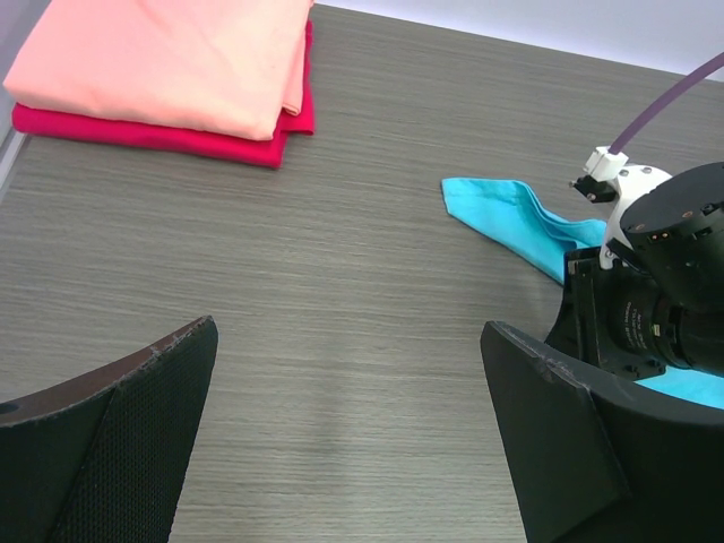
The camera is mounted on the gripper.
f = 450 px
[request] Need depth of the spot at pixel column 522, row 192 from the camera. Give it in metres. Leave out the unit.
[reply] 0.465
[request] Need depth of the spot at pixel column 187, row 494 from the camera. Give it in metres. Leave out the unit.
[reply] 0.310
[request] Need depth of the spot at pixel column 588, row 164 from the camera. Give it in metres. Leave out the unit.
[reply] 0.313
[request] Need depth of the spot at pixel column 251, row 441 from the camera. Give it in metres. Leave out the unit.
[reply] 0.333
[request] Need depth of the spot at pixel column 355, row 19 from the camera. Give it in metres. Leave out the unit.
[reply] 0.567
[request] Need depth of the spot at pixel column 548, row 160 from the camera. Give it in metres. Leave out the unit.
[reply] 0.514
